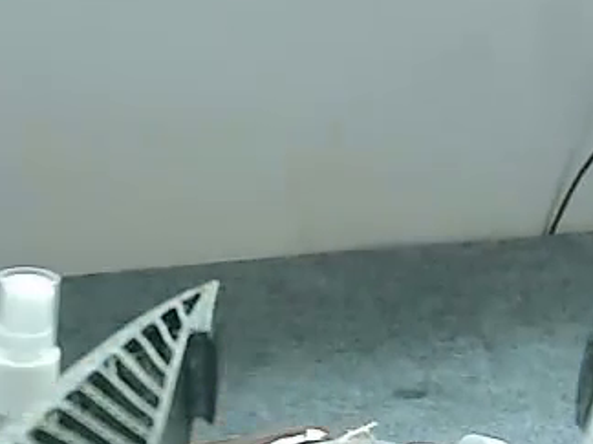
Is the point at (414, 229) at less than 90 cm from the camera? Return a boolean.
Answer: True
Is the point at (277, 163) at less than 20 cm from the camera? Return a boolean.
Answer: False
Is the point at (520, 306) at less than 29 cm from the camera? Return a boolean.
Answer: False
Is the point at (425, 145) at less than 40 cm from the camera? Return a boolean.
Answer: False
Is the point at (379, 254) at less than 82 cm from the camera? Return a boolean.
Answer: True
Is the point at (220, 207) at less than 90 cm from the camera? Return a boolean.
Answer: True
